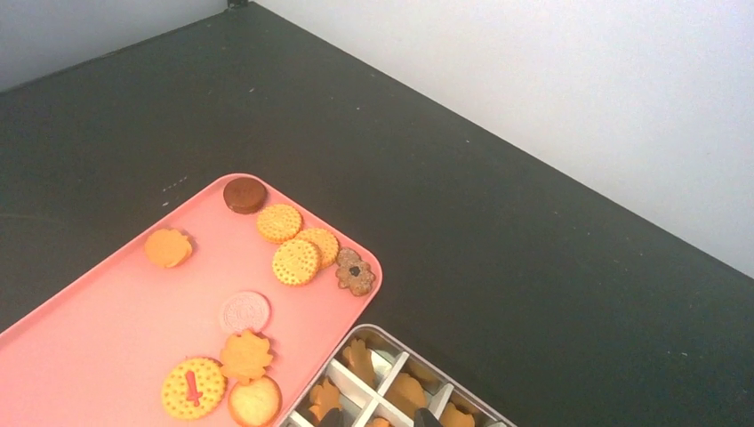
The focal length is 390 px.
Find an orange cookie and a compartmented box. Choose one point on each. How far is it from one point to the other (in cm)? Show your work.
Orange cookie: pixel (244, 355), depth ~ 32.2 cm
Compartmented box: pixel (409, 386), depth ~ 32.4 cm
Gap across the image ~ 14.1 cm
Depth gap = 32.4 - 32.2 = 0.2 cm
Total distance = sqrt(gap across the image**2 + depth gap**2) = sqrt(14.1**2 + 0.2**2) = 14.1 cm
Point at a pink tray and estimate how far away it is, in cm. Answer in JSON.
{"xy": [95, 347], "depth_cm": 31.8}
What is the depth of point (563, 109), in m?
0.534
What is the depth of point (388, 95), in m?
0.613
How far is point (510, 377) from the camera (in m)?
0.366
